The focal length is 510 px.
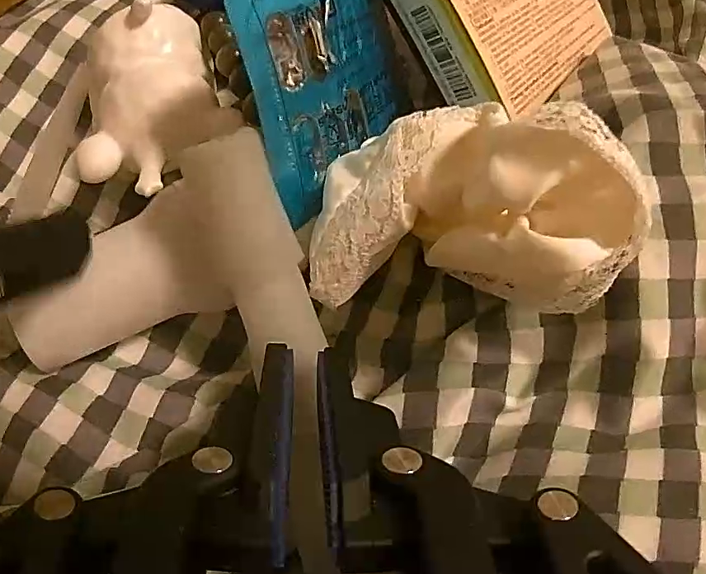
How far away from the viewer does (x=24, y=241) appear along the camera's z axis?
0.102 meters

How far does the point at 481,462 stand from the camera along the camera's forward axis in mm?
120

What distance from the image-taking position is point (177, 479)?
7.3 centimetres

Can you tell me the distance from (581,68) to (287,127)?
0.111 meters

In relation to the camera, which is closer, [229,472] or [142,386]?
[229,472]

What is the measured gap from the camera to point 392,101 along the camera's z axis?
158 mm

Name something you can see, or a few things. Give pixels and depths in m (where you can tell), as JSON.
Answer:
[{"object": "orange-and-yellow box", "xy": [510, 23], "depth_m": 0.136}, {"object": "white animal figurine", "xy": [148, 89], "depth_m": 0.130}, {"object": "cream lace cloth", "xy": [510, 204]}, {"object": "blue blister pack", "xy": [321, 89], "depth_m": 0.133}, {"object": "flat white strip", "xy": [255, 237], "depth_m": 0.108}]

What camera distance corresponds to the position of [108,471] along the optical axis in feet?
0.384

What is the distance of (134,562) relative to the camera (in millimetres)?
55

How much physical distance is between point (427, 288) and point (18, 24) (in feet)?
0.616

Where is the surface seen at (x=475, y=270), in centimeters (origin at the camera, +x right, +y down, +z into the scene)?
(3.1, -0.4, 12.6)

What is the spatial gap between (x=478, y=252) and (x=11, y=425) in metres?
0.134

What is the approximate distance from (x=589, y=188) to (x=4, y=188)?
179 millimetres

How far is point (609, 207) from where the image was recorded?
0.102 m

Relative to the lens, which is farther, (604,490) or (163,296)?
(163,296)

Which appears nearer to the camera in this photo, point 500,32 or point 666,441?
point 666,441

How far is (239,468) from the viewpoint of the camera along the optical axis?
7.9cm

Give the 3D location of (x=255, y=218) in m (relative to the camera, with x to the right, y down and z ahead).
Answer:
(-0.021, -0.015, 0.108)
